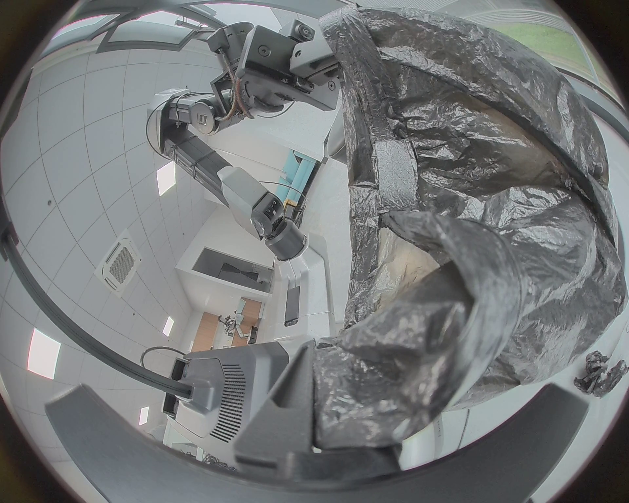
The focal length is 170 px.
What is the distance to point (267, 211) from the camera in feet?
1.11

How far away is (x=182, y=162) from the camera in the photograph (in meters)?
0.26

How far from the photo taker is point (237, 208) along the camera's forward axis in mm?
319

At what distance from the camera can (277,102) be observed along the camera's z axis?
0.14m

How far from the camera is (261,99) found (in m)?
0.14

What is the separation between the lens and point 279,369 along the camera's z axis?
0.606 feet

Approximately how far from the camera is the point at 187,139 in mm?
258
